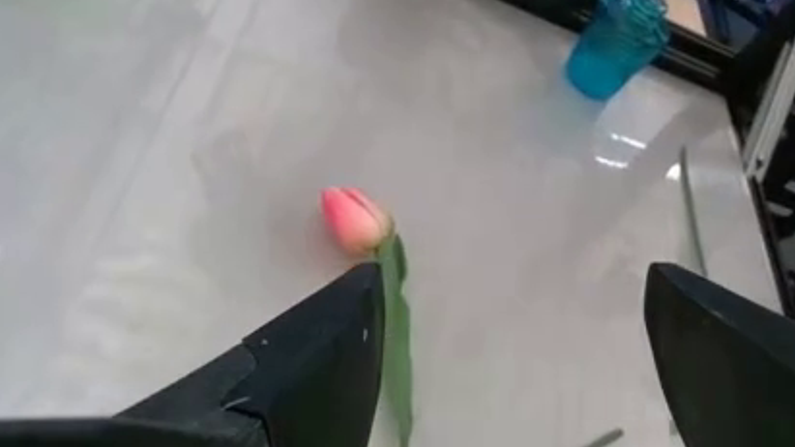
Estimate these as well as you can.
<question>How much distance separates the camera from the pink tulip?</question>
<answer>0.363 m</answer>
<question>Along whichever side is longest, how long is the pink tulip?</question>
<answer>0.044 m</answer>
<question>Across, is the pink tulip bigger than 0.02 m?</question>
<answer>yes</answer>
